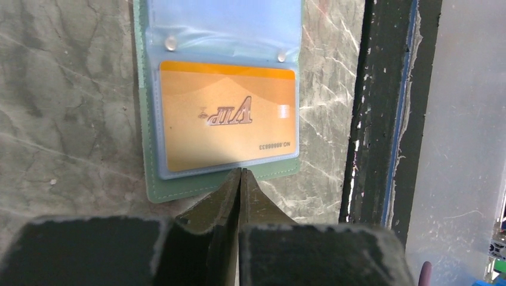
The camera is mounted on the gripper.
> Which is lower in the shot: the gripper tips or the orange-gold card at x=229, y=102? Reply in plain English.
In the shot, the gripper tips appear lower than the orange-gold card at x=229, y=102.
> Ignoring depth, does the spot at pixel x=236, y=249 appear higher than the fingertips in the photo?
No.
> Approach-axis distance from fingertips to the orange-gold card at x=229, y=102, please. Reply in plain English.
That'd be 30 millimetres.
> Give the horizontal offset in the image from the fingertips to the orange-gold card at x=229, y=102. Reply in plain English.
From here, 7 millimetres to the left.
